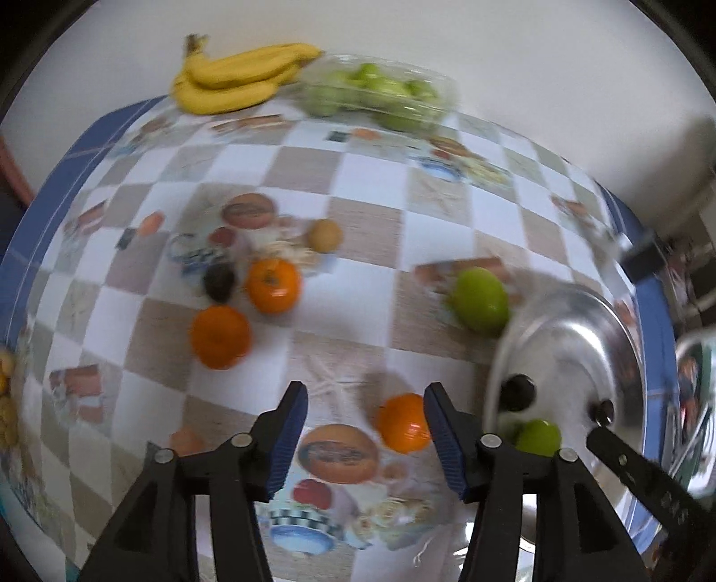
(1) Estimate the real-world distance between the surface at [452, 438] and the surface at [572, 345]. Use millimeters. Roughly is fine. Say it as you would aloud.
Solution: two hundred sixteen millimetres
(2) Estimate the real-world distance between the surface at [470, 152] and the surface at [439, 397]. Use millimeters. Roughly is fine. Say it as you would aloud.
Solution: three hundred fourteen millimetres
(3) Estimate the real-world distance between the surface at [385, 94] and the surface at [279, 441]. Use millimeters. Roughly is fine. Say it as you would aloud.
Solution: three hundred twenty millimetres
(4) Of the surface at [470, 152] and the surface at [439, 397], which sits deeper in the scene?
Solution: the surface at [470, 152]
